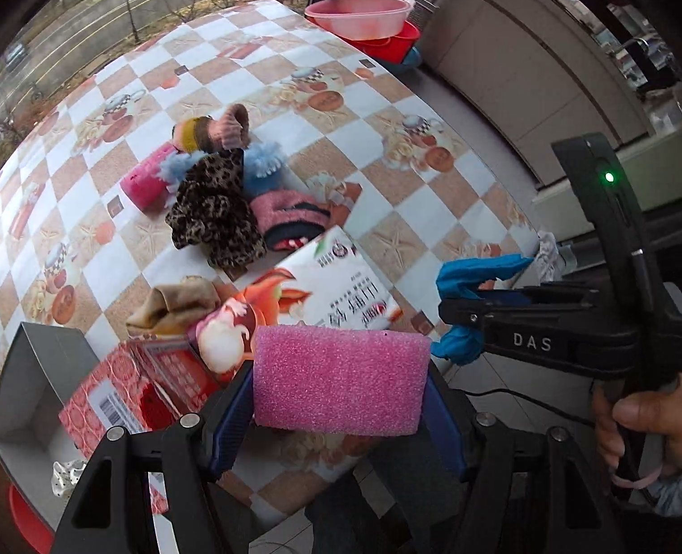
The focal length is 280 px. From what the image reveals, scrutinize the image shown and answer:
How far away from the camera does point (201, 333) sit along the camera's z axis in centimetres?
18.5

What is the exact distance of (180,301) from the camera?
0.185m

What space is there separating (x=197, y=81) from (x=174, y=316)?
345 mm

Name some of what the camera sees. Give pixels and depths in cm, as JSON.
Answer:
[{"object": "barcode", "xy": [119, 401], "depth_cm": 8.9}, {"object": "leopard-print scrunchie", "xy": [214, 217], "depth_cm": 22.1}, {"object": "ribbed pink knit cuff", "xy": [232, 127], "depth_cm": 23.5}, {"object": "rectangular pink foam sponge", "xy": [339, 378], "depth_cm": 9.8}, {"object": "tan crumpled cloth", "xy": [178, 304], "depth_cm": 18.5}, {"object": "magenta plush roll", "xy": [144, 183], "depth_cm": 21.7}]

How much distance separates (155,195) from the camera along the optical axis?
24.5cm

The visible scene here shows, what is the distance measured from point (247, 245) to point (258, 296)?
7.4 centimetres

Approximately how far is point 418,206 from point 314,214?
0.496 ft

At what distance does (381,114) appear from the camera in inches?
13.51

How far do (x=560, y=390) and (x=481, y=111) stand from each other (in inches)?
61.24

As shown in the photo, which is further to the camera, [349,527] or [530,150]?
[530,150]

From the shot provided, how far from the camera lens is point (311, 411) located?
0.319ft

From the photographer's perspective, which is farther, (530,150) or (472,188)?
(530,150)

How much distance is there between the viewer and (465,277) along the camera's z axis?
0.171 metres

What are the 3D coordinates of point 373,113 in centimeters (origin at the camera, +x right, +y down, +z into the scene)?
(4.6, -23.2, 34.1)

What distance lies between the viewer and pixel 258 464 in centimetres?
22.4

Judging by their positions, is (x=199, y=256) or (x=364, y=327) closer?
(x=364, y=327)

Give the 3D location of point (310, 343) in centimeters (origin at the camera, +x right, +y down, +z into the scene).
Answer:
(-1.1, 2.5, 10.1)

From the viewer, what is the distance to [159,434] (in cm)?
6.4
